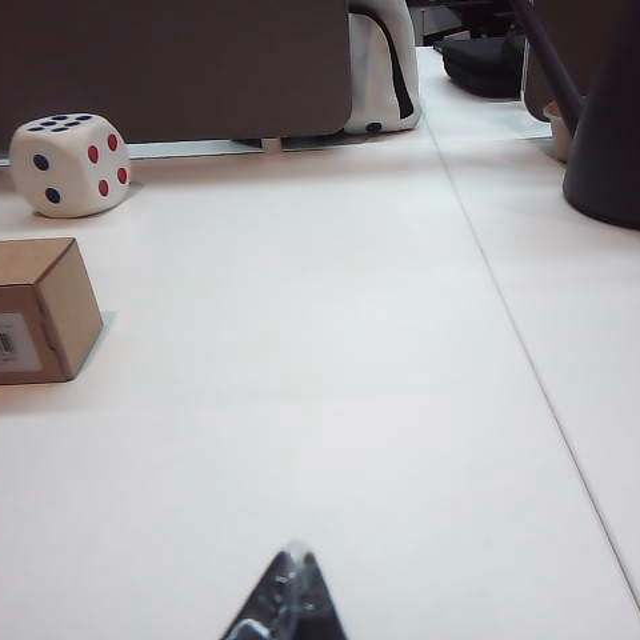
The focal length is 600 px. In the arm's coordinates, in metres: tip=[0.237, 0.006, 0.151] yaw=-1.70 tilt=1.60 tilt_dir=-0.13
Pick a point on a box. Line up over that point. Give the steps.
Box: at (0, 310)
Spot straight below the gripper: below the image
Offset right in the image ≈ -0.199 m
Offset up in the image ≈ 0.232 m
Image right, in the arm's axes = (cos(yaw), sin(yaw)) = (cos(-1.70), sin(-1.70)) = (-0.129, -0.992)
Image up, in the arm's axes = (-sin(yaw), cos(yaw)) = (0.992, -0.129)
Move = offset right * image right + offset up * image up = -0.199 * (-0.129, -0.992) + 0.232 * (0.992, -0.129) = (0.256, 0.167) m
New position = tip + move = (0.237, 0.006) + (0.256, 0.167) = (0.493, 0.173) m
Length of the move = sqrt(0.256^2 + 0.167^2) = 0.306 m
Lined up to begin with (within 0.02 m)? 0.306 >= 0.02, so no
